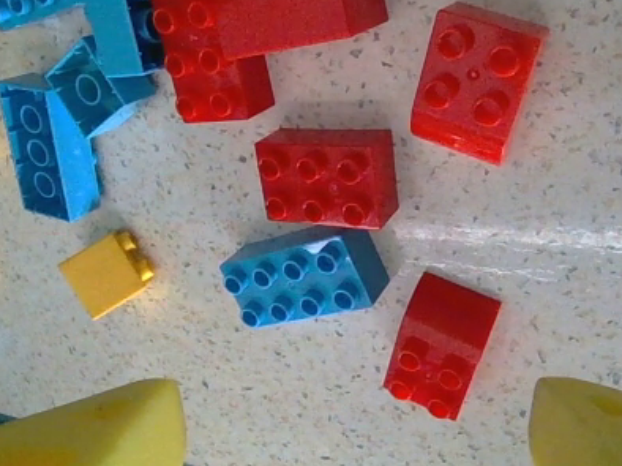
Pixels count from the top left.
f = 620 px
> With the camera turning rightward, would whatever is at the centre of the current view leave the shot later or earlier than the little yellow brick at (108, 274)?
Later.
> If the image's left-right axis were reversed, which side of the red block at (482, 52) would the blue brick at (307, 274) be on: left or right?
Right.
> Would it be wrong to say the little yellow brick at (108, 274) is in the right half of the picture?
Yes.
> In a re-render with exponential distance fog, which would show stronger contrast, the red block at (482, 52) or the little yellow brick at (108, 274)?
The red block.
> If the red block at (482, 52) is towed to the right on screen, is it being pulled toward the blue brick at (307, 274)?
No.
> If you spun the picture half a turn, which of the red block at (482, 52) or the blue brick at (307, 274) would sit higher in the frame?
The blue brick.
